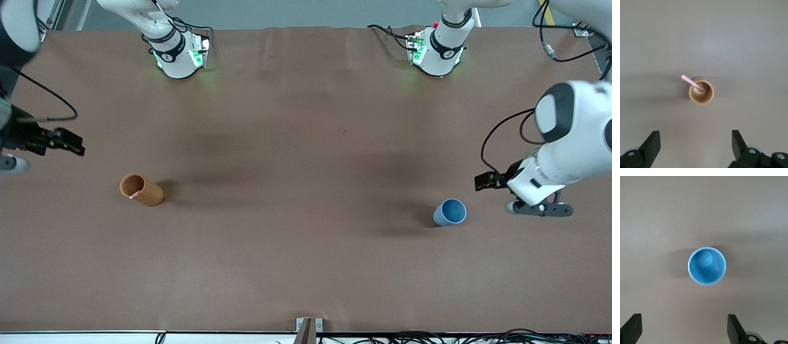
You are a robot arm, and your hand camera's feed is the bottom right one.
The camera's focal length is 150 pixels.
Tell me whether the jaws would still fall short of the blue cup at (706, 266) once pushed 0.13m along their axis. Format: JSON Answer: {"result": true}
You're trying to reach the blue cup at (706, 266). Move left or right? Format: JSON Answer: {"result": "right"}
